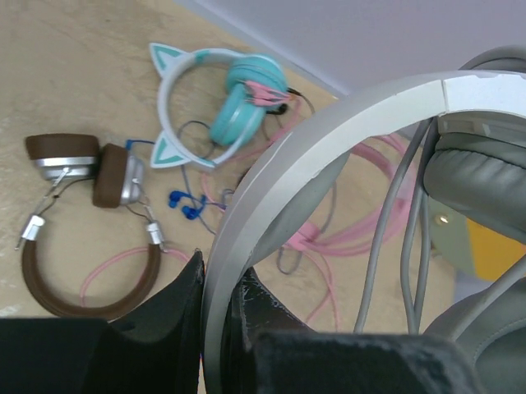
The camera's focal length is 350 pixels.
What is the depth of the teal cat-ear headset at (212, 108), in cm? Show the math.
Real span: about 14.6 cm
Opposite edges: (156, 105), (267, 111)
Span in pixels = sqrt((267 - 156)^2 + (111 - 105)^2) = 111 px
Depth = focal length * real span / span in pixels = 350 * 14.6 / 111 = 46.0 cm
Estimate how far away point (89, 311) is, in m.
0.399
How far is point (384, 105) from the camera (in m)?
0.091
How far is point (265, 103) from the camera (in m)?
0.468
